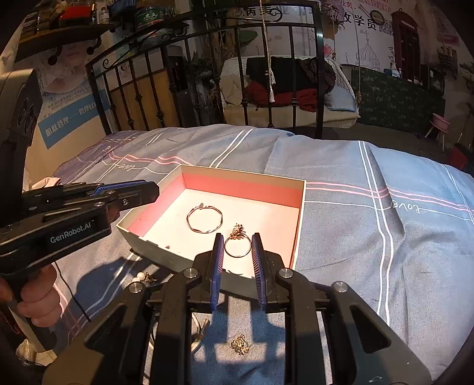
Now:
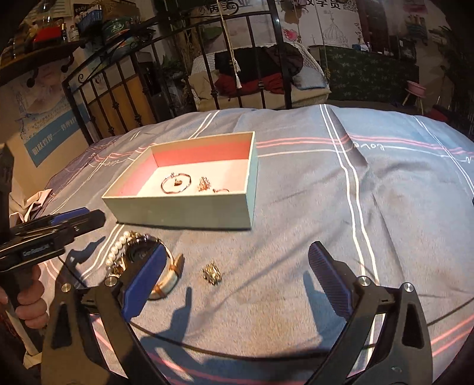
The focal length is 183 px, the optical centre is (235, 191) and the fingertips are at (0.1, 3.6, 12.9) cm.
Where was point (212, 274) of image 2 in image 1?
[240, 345]
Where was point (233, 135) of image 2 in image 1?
[279, 178]
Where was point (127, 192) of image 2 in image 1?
[146, 217]
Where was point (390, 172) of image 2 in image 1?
[422, 243]
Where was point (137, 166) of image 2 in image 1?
[162, 188]
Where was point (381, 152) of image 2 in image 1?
[417, 216]
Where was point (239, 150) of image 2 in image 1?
[282, 196]
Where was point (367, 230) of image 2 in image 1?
[390, 307]
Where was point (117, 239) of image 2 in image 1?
[130, 275]
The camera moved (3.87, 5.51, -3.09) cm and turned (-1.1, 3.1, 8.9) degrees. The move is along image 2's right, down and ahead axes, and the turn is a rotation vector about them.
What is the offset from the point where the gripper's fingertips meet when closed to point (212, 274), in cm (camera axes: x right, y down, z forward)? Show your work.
Match in image 1: (240, 345)
Lens distortion: too large to triangulate
Depth by eye ≈ 14.6 cm
Right of the camera ≈ -2.0 cm
Down from the camera ≈ 7.2 cm
Offset = (right, down, depth) - fingertips = (-2.0, 7.2, 14.6) - (0.1, 3.6, 12.9) = (-2.1, 3.6, 1.7) cm
Would closing now pinch that exact spot? no
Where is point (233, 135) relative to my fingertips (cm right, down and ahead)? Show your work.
Match in image 1: (279, 178)
Lens distortion: small
With the camera's turn undone = (279, 178) rotated by (1.1, -3.1, -8.9) degrees = (266, 169)
Shift in y = 169 - 135 = 34 px
Pixels from centre = 169 - 191 = -22 px
Depth = (focal length * move down - pixels from centre * move ahead) / shift = (183 * 5.51 - (-22) * (-3.09)) / 34 = (1008.33 - 67.98) / 34 = 940.35 / 34 = 27.7 cm
Right of the camera ≈ -0.4 cm
Down from the camera ≈ -8.8 cm
Offset = (right, down, depth) - fingertips = (-0.4, -8.8, 27.7) - (0.1, 3.6, 12.9) = (-0.5, -12.4, 14.8) cm
Would closing now pinch that exact spot? no
